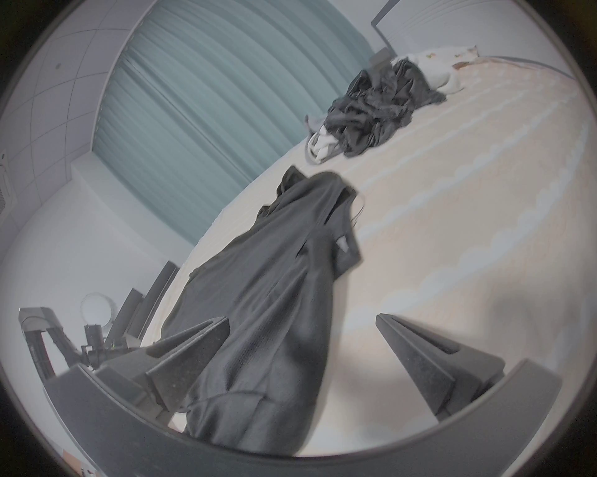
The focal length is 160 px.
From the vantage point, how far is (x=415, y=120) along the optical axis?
21.8 centimetres

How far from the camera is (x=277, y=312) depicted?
5.61 inches

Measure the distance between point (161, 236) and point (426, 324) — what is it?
9.570 feet

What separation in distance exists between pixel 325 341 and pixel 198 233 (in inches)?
104.47

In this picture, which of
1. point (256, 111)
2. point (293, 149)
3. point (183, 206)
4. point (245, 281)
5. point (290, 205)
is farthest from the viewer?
point (183, 206)

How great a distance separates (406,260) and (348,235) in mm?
63

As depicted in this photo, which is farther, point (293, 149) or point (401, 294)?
point (293, 149)

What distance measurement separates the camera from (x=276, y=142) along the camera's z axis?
137.8 cm

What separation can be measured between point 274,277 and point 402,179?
7.43 inches

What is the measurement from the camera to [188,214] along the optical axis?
6.606 feet

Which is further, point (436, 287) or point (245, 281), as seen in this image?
point (245, 281)

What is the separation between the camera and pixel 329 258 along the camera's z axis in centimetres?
14.9

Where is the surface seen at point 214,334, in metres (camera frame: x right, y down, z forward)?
(-0.045, 0.052, 0.074)

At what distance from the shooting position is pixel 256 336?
0.459 feet

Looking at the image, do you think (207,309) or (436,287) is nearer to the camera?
(436,287)

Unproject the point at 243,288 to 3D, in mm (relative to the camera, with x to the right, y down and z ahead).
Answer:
(-78, 70, 219)

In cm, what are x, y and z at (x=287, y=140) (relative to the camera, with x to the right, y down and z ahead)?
(-9.7, -92.4, 136.2)

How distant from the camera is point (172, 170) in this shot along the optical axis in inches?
61.59

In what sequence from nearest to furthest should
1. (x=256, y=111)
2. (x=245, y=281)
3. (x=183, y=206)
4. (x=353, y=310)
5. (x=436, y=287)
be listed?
(x=436, y=287) → (x=353, y=310) → (x=245, y=281) → (x=256, y=111) → (x=183, y=206)

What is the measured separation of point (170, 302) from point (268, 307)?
28.23 inches

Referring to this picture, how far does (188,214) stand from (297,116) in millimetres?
1892

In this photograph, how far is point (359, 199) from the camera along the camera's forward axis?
0.610ft

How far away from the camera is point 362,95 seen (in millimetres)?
265
